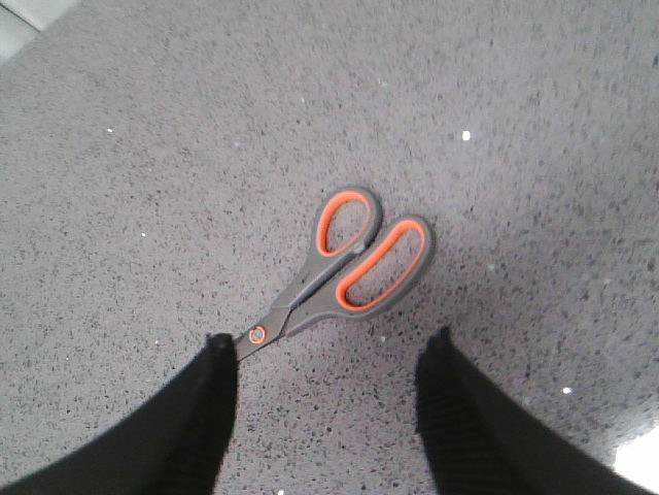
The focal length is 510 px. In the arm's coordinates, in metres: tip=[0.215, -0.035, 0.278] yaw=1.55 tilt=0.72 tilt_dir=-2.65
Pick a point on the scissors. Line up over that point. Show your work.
Scissors: pixel (325, 300)
Going straight down, the gripper lands at: (447, 368)
Offset right in the image ≈ -0.068 m
Offset up in the image ≈ 0.036 m
Image right, in the arm's axes = (cos(yaw), sin(yaw)) = (cos(1.55), sin(1.55)) = (0.021, 1.000)
Image up, in the arm's axes = (-sin(yaw), cos(yaw)) = (-1.000, 0.021)
Move = offset right × image right + offset up × image up = -0.068 × (0.021, 1.000) + 0.036 × (-1.000, 0.021) = (-0.037, -0.067) m
Goal = tip + move = (0.215, -0.035) + (-0.037, -0.067) = (0.178, -0.102) m
Distance to move = √((-0.037)² + (-0.067)²) = 0.077 m
Lined up before the move (within 0.02 m)? 0.077 ≥ 0.02, so no
